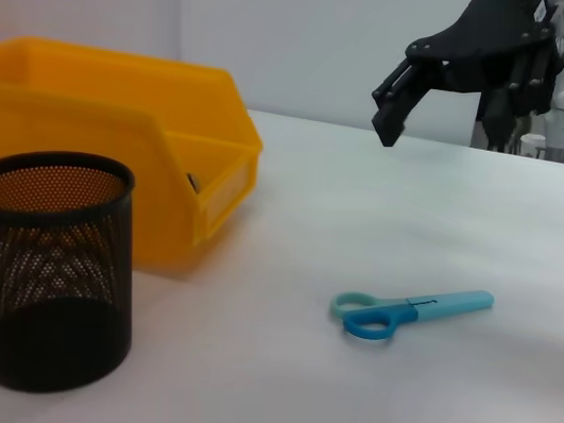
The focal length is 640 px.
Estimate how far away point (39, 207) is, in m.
0.372
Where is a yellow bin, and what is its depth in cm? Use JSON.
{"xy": [170, 119], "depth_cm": 54.7}
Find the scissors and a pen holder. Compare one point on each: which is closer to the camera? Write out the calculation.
Scissors: at (390, 314), depth ≈ 41.9 cm
Pen holder: at (75, 248), depth ≈ 31.8 cm
Compare the depths: 31.8 < 41.9
Closer to the camera: pen holder
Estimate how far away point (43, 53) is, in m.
0.552
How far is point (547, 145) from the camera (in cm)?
182.1
